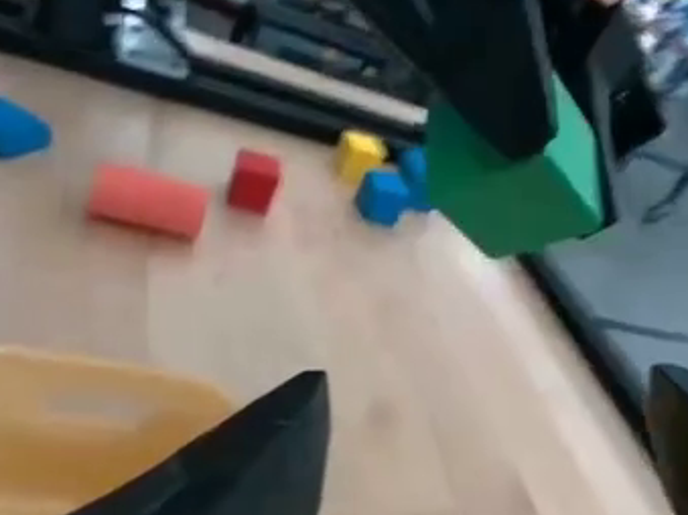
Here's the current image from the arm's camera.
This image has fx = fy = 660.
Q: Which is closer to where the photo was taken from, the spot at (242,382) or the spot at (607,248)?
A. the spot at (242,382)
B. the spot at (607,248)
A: A.
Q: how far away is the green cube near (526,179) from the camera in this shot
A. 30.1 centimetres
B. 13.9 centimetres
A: B.
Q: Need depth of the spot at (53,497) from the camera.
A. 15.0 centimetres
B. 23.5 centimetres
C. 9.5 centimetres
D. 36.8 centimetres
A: B.
